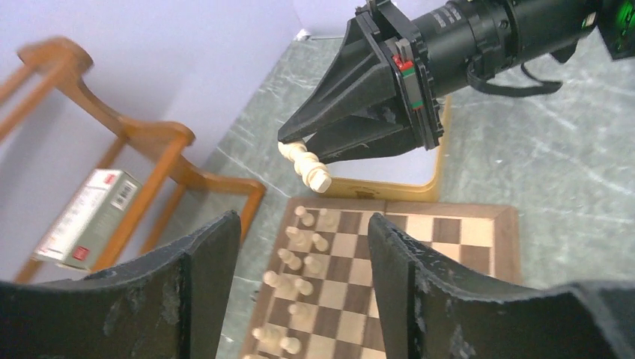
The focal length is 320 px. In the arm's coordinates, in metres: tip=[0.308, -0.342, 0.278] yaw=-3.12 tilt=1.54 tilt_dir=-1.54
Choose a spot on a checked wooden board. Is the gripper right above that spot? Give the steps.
Checked wooden board: pixel (470, 231)
Spot straight below the gripper: (397, 337)
Gap right in the image ≈ 0.099 m
Gap up in the image ≈ 0.096 m
Image right, in the arm's axes = (cos(yaw), sin(yaw)) = (cos(-3.12), sin(-3.12)) = (-1.000, -0.022)
Image up, in the arm's axes = (-sin(yaw), cos(yaw)) = (0.022, -1.000)
Move = gap right * image right + gap up * image up = 0.099 * (-1.000, -0.022) + 0.096 * (0.022, -1.000) = (-0.097, -0.098) m
Target = tip + move = (0.308, -0.342) + (-0.097, -0.098) = (0.211, -0.440) m
Distance to move = sqrt((-0.097)^2 + (-0.098)^2) = 0.138 m
Lined up (within 0.02 m)? 0.138 >= 0.02, so no
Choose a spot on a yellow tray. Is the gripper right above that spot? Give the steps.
Yellow tray: pixel (347, 187)
Spot straight below the gripper: (397, 337)
Gap right in the image ≈ -0.035 m
Gap up in the image ≈ 0.178 m
Image right, in the arm's axes = (cos(yaw), sin(yaw)) = (cos(-3.12), sin(-3.12)) = (-1.000, -0.022)
Image up, in the arm's axes = (-sin(yaw), cos(yaw)) = (0.022, -1.000)
Move = gap right * image right + gap up * image up = -0.035 * (-1.000, -0.022) + 0.178 * (0.022, -1.000) = (0.039, -0.177) m
Target = tip + move = (0.308, -0.342) + (0.039, -0.177) = (0.347, -0.519) m
Distance to move = sqrt(0.039^2 + (-0.177)^2) = 0.181 m
Lined up (within 0.02 m)? 0.181 >= 0.02, so no
